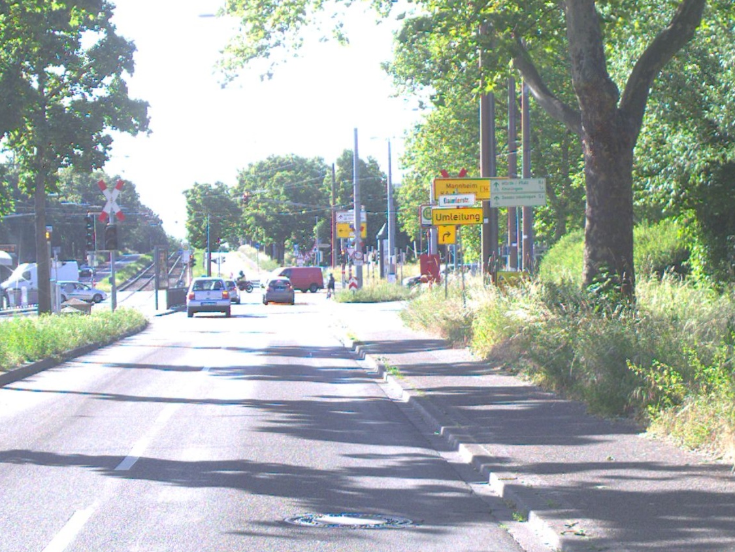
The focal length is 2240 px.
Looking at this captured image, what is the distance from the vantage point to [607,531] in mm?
12459

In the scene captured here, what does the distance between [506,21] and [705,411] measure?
9.71 meters

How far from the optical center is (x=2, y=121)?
141ft

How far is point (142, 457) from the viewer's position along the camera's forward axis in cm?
1821

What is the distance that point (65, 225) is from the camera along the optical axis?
173 feet

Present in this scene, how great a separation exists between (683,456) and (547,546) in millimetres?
4656

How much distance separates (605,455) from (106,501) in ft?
14.4

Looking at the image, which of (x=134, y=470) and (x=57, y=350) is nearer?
(x=134, y=470)

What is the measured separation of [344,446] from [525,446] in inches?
68.8

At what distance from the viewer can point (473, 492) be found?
15317mm

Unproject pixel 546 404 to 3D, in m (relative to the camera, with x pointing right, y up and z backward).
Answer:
(1.88, -1.33, -23.51)

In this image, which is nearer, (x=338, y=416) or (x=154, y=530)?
(x=154, y=530)

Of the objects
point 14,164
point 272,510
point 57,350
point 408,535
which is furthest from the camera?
point 14,164

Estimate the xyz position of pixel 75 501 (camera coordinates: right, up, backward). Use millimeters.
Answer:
(-1930, -1479, -14741)

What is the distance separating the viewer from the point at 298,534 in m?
12.9

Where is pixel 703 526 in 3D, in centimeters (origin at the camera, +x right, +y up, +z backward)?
(189, -140, -1263)

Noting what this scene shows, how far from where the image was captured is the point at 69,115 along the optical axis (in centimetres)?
5054

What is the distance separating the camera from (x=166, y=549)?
12267 millimetres

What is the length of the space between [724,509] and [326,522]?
2364 mm

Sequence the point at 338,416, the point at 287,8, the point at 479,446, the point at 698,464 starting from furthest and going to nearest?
the point at 287,8
the point at 338,416
the point at 479,446
the point at 698,464

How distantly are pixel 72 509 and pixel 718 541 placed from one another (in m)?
4.40

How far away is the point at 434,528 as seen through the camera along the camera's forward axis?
13.2 meters

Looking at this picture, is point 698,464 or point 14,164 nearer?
point 698,464
